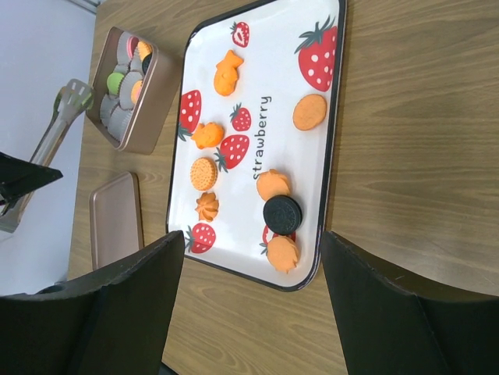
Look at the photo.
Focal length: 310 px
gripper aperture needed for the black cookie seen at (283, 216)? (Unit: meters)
approx. 0.044 meters

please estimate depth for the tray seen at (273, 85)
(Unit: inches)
approx. 15.1 inches

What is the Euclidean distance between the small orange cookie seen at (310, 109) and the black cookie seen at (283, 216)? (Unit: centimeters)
approx. 12.3 centimeters

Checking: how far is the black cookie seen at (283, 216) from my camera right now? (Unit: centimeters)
approx. 34.1 centimeters

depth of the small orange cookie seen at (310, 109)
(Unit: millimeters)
approx. 340 millimeters

